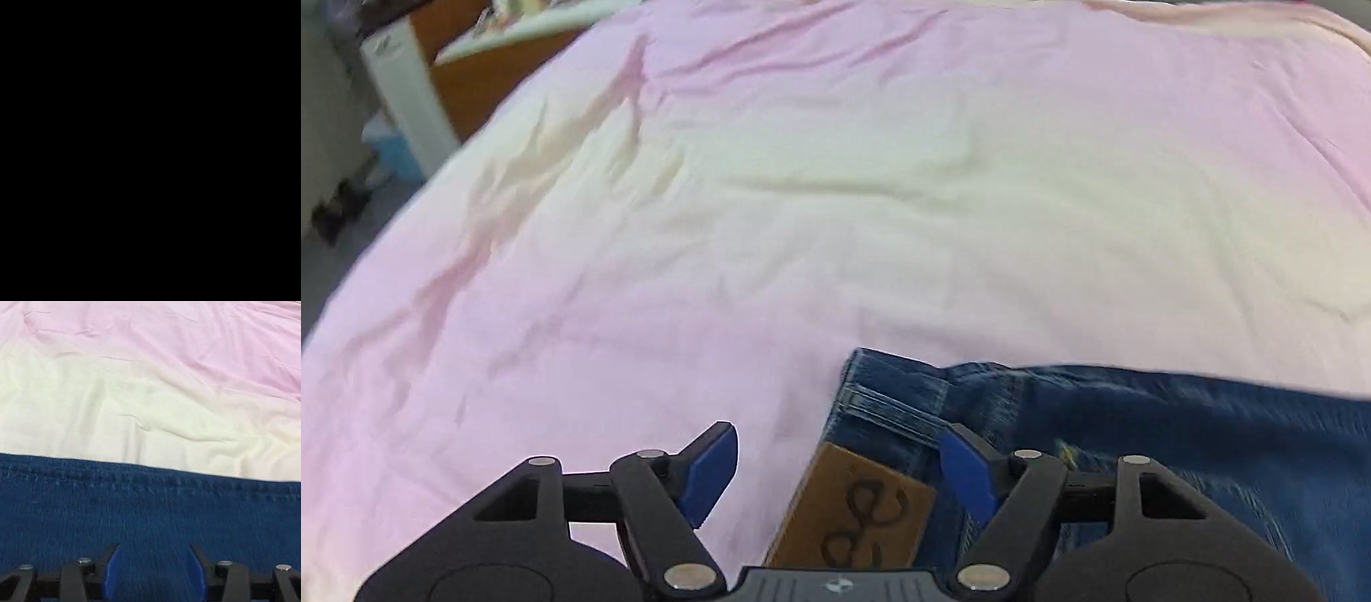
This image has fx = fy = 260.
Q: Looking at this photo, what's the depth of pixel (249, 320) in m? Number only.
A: 0.469
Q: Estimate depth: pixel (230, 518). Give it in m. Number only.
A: 0.221
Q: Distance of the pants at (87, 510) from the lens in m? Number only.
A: 0.213
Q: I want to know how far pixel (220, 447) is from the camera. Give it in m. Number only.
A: 0.295
